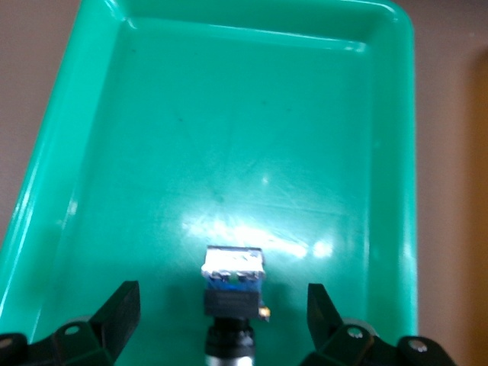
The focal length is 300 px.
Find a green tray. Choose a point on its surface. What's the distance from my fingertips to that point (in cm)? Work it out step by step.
Where the fingertips would meet: at (226, 291), depth: about 16.4 cm
Green tray: at (217, 122), depth: about 22.7 cm
Ahead = object depth - fingertip depth = 22.7 - 16.4 = 6.3 cm
Right of the fingertips: about -1.1 cm
Down from the fingertips: about -10.7 cm
Distance = sqrt(ahead^2 + right^2 + down^2) = sqrt(6.3^2 + (-1.1)^2 + (-10.7)^2) = 12.5 cm
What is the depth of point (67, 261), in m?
0.200
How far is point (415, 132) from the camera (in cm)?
22.6
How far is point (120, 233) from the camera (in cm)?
20.5
